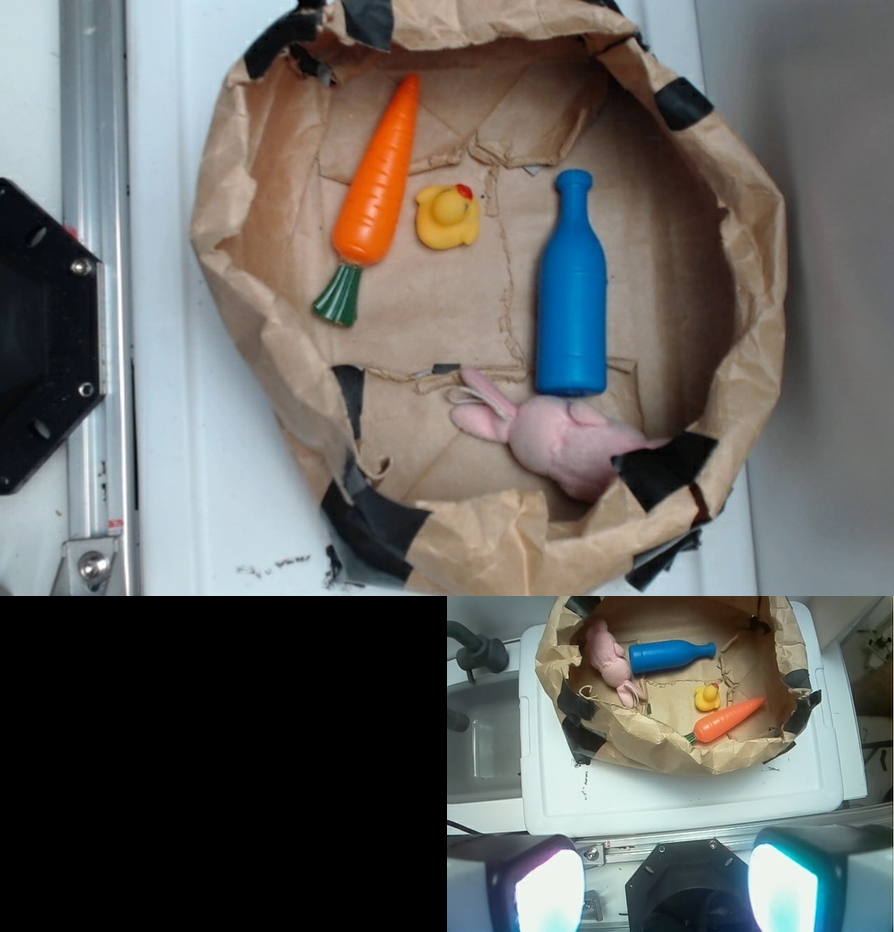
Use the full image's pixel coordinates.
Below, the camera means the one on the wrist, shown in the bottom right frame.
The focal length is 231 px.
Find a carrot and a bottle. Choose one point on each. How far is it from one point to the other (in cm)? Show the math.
Carrot: pixel (731, 718), depth ≈ 27.9 cm
Bottle: pixel (671, 655), depth ≈ 27.9 cm
Offset in the image plane ≈ 10.7 cm
Depth offset = 27.9 − 27.9 = 0.0 cm
Distance = √(offset in the image plane² + depth offset²) = √(10.7² + 0.0²) = 10.7 cm
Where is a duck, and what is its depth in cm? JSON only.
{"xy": [706, 699], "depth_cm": 28.4}
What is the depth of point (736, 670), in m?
0.301
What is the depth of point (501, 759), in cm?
32.1
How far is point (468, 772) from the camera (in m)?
0.322
